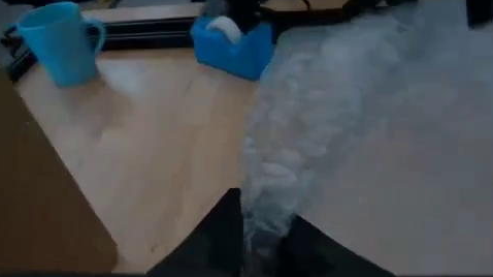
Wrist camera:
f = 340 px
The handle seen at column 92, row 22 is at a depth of 49 cm.
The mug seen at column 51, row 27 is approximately 10 cm in width.
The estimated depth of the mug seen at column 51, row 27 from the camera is 44 cm.
